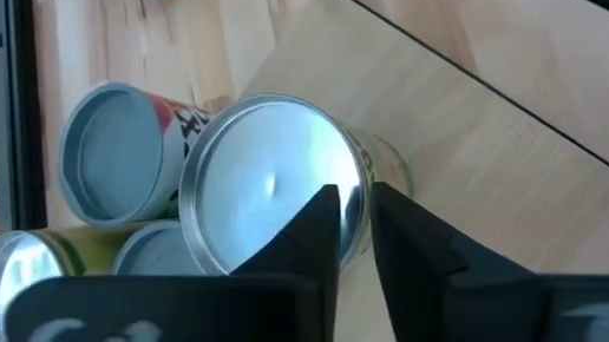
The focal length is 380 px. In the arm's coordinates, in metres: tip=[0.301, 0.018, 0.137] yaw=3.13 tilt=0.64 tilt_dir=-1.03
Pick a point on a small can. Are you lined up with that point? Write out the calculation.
Small can: pixel (28, 257)
Spot straight below the gripper: (418, 202)
Gap right in the image ≈ -0.149 m
Gap up in the image ≈ -0.025 m
Image right, in the arm's axes = (cos(yaw), sin(yaw)) = (cos(3.13), sin(3.13)) = (-1.000, 0.012)
Image up, in the arm's axes = (-sin(yaw), cos(yaw)) = (-0.012, -1.000)
Move = gap right · image right + gap up · image up = -0.149 · (-1.000, 0.012) + (-0.025) · (-0.012, -1.000) = (0.149, 0.023) m
Goal = tip + move = (0.301, 0.018) + (0.149, 0.023) = (0.450, 0.041) m
Length of the move = √(0.149² + 0.023²) = 0.151 m
Lined up (within 0.02 m)? 0.151 ≥ 0.02, so no
